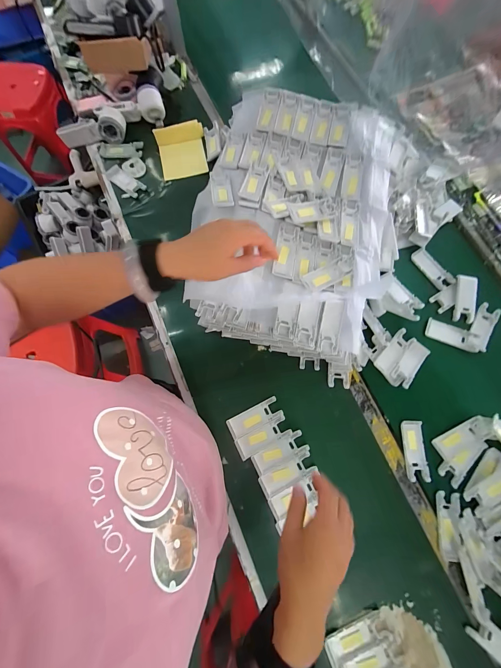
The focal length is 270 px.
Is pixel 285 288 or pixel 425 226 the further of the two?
pixel 425 226

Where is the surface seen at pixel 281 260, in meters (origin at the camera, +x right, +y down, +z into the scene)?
(0.057, -0.136, 0.492)

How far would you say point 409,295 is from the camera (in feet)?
1.926

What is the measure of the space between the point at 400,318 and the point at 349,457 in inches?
12.37

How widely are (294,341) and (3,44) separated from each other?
2393mm

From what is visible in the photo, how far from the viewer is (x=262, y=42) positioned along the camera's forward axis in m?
1.078

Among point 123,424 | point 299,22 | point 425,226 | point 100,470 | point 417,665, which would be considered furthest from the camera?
point 299,22

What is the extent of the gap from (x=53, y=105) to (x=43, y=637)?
1.823 metres

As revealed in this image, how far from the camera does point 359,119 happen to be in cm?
57.4

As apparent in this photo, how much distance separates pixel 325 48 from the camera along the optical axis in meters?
0.962

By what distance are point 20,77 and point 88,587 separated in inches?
77.33

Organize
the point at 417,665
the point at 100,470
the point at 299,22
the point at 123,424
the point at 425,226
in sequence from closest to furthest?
the point at 100,470
the point at 123,424
the point at 417,665
the point at 425,226
the point at 299,22

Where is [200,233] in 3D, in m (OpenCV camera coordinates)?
(-0.059, -0.120, 0.316)

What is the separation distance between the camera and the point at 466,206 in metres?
0.647

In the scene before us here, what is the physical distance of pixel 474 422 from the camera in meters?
0.522

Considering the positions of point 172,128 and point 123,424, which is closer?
point 123,424

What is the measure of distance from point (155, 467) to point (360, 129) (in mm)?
721

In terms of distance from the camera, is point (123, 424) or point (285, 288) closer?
point (123, 424)

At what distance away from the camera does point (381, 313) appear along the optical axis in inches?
23.09

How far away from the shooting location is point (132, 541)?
0.179m

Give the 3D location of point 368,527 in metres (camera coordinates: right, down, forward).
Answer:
(0.216, 0.354, 0.487)

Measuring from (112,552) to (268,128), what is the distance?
2.355ft

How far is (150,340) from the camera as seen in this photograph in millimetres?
1370
